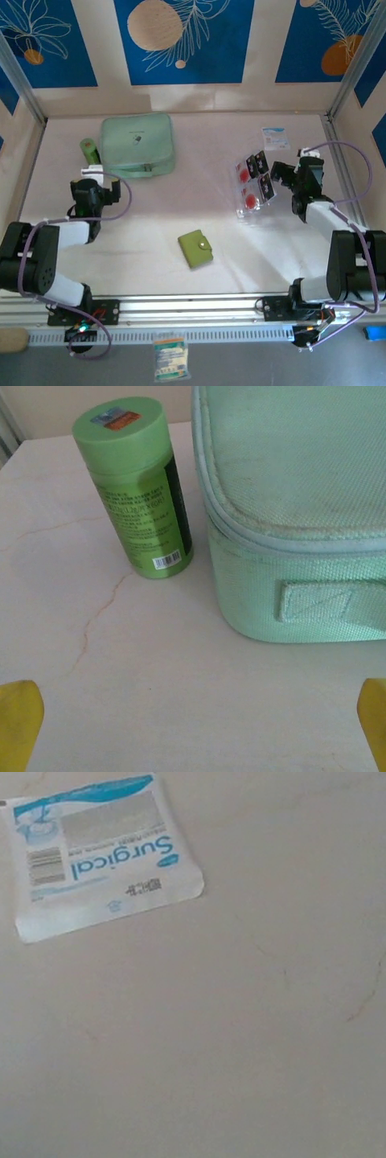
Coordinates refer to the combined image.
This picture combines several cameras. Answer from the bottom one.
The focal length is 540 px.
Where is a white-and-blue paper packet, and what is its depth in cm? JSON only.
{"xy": [100, 856], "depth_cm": 29.9}
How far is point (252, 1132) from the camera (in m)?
0.21
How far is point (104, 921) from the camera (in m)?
0.28
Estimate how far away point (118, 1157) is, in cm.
21.2
